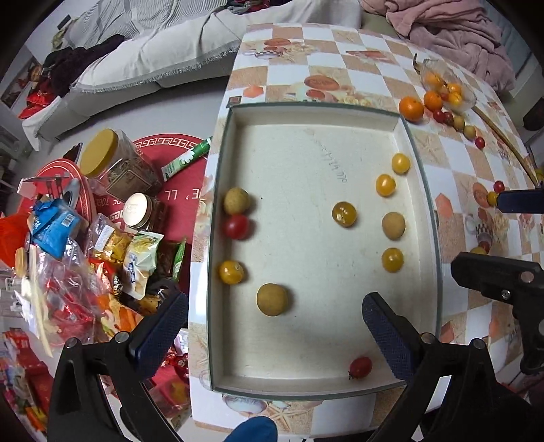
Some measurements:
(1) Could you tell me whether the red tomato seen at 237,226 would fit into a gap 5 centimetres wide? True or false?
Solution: true
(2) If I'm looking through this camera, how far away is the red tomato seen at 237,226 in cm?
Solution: Depth: 18.6 centimetres.
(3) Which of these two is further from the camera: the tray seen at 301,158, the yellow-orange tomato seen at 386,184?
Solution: My answer is the tray.
